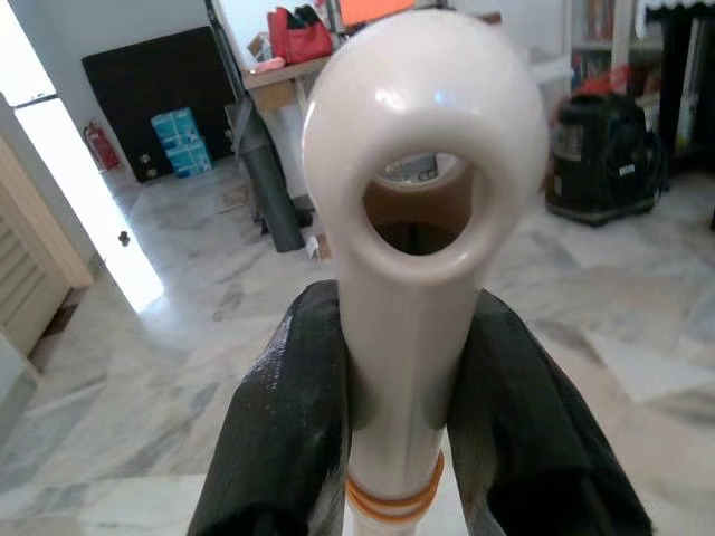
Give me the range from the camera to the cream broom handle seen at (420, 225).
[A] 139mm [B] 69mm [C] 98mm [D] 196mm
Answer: [B] 69mm
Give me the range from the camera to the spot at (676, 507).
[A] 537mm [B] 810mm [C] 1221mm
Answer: [B] 810mm
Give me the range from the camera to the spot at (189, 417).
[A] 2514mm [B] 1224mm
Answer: [B] 1224mm
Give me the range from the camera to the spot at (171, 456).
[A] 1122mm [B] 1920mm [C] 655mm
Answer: [A] 1122mm
